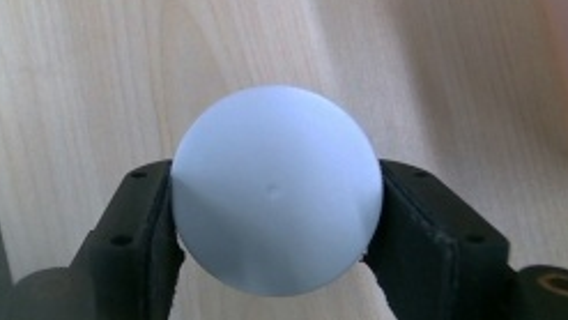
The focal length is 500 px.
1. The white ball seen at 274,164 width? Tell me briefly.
The white ball seen at 274,164 has a width of 3.8 cm.
